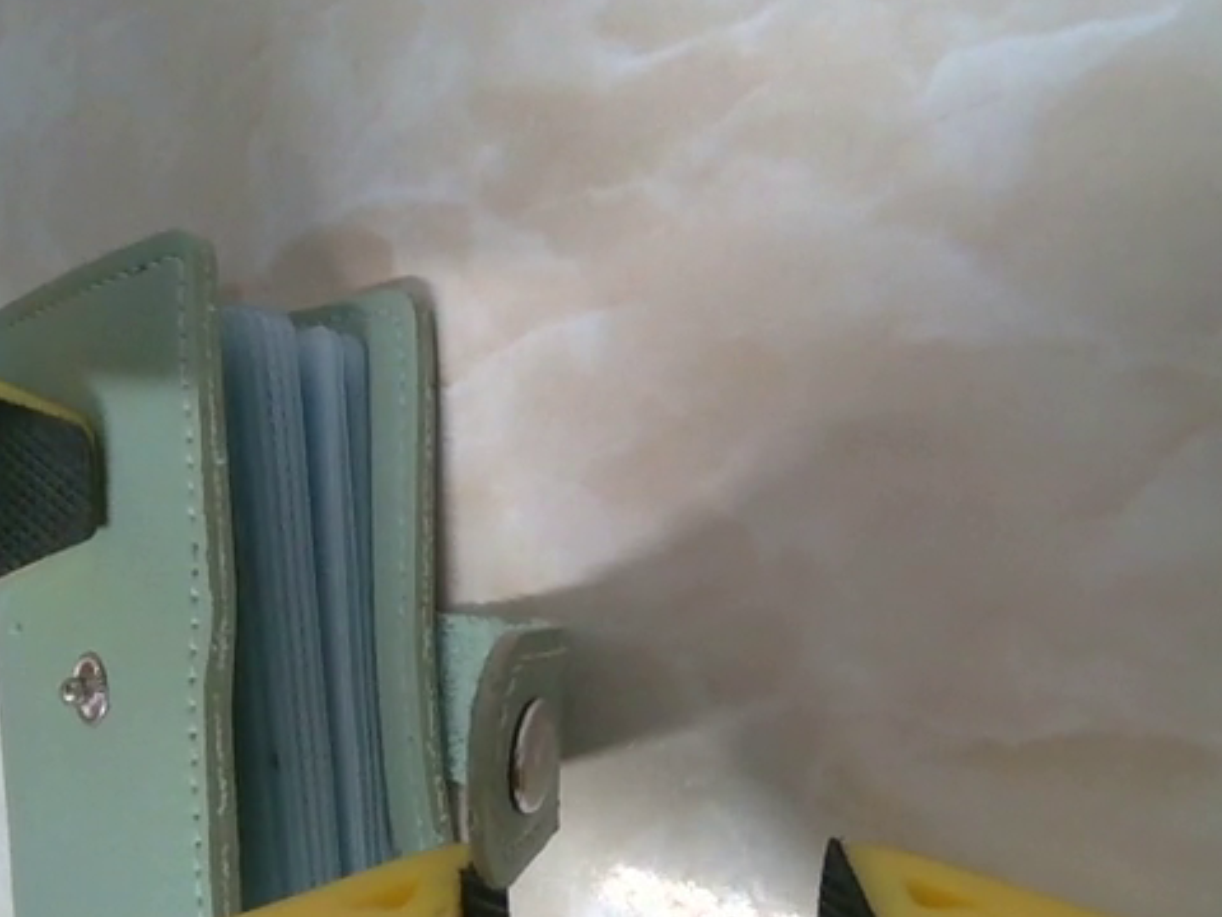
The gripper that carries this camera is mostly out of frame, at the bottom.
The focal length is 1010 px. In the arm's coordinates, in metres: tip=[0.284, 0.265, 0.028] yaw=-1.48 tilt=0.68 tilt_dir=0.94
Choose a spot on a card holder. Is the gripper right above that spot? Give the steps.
Card holder: pixel (123, 632)
Where the gripper would land: (750, 835)
Gap right in the image ~ -0.069 m
Gap up in the image ~ 0.021 m
Image right, in the arm's axes = (cos(yaw), sin(yaw)) = (cos(-1.48), sin(-1.48)) = (0.091, -0.996)
Image up, in the arm's axes = (-sin(yaw), cos(yaw)) = (0.996, 0.091)
Move = gap right * image right + gap up * image up = -0.069 * (0.091, -0.996) + 0.021 * (0.996, 0.091) = (0.015, 0.071) m
Goal = tip + move = (0.284, 0.265) + (0.015, 0.071) = (0.299, 0.336) m
Length of the move = sqrt(0.015**2 + 0.071**2) = 0.073 m
Lined up (within 0.02 m)? 0.073 >= 0.02, so no
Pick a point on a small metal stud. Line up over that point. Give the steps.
Small metal stud: pixel (82, 689)
Where the gripper would land: (750, 835)
Gap right in the image ~ -0.078 m
Gap up in the image ~ 0.013 m
Image right, in the arm's axes = (cos(yaw), sin(yaw)) = (cos(-1.48), sin(-1.48)) = (0.091, -0.996)
Image up, in the arm's axes = (-sin(yaw), cos(yaw)) = (0.996, 0.091)
Move = gap right * image right + gap up * image up = -0.078 * (0.091, -0.996) + 0.013 * (0.996, 0.091) = (0.006, 0.079) m
Goal = tip + move = (0.284, 0.265) + (0.006, 0.079) = (0.290, 0.344) m
Length of the move = sqrt(0.006**2 + 0.079**2) = 0.079 m
Lined up already (within 0.02 m)? 0.079 >= 0.02, so no
